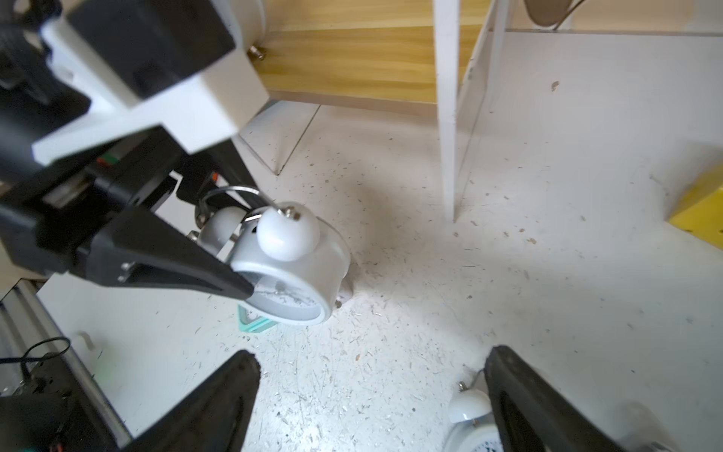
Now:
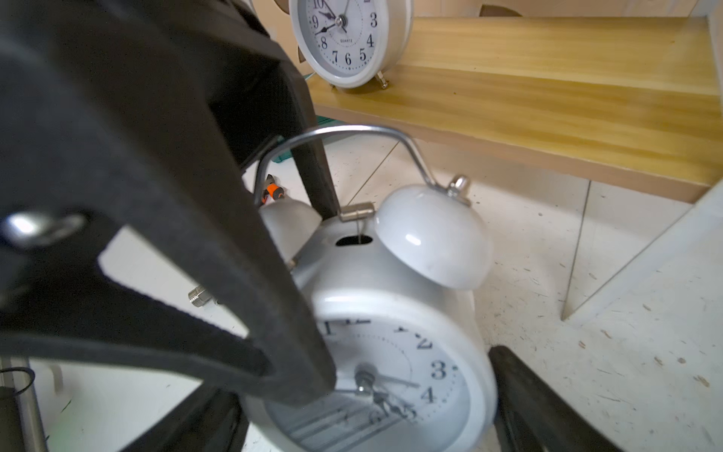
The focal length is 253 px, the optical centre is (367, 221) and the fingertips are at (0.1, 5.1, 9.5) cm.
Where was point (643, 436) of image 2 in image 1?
[486, 284]
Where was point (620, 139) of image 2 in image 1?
[403, 76]
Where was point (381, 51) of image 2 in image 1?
[238, 32]
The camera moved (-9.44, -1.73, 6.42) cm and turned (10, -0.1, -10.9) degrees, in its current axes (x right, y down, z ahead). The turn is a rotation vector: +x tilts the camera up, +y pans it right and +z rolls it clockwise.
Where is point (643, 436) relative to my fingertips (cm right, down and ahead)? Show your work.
Same point in image 1: (486, 284)
Lens distortion: small
Without the rotation = (486, 284) rotated by (-10, 0.1, 10.9) degrees = (475, 357)
Shift in x = 475 - 643 = -168 px
Pixels from centre = 475 - 367 = 108 px
Depth = (focal length × move right - pixels from centre × move ahead) / shift = (253 × (-9.44) - 108 × 6.42) / (-168) = (-2388.32 - 693.36) / (-168) = -3081.68 / (-168) = 18.3 cm
Right of the camera ≈ 20.0 cm
Down from the camera ≈ 14.6 cm
Offset = (right, down, depth) - fingertips = (20.0, 14.6, 18.3) - (0.1, 5.1, 9.5) = (19.9, 9.5, 8.8) cm
Would closing now pinch that exact spot? no
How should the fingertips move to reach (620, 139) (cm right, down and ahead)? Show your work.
Same point in image 1: (403, 76)
Lens distortion: small
Without the rotation = (403, 76) rotated by (-10, 0.1, 10.9) degrees = (421, 138)
Shift in x = 421 - 620 = -199 px
Pixels from centre = 421 - 367 = 54 px
Depth = (focal length × move right - pixels from centre × move ahead) / shift = (253 × (-9.44) - 54 × 6.42) / (-199) = (-2388.32 - 346.68) / (-199) = -2735 / (-199) = 13.7 cm
Right of the camera ≈ 13.7 cm
Down from the camera ≈ -4.2 cm
Offset = (right, down, depth) - fingertips = (13.7, -4.2, 13.7) - (0.1, 5.1, 9.5) = (13.6, -9.3, 4.2) cm
Would closing now pinch that exact spot? no
